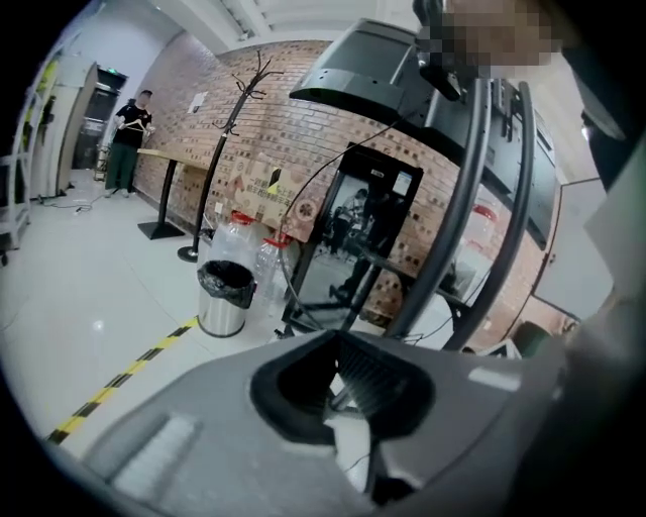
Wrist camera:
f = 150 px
1. distance from camera to the spot at pixel (x=425, y=280)? Tell me briefly.
About 25.9 cm.
2. What's the range from the camera to the coat rack? Tell me briefly. (Use "n/a" if it's out of view.)
Estimated at 79.0 cm.
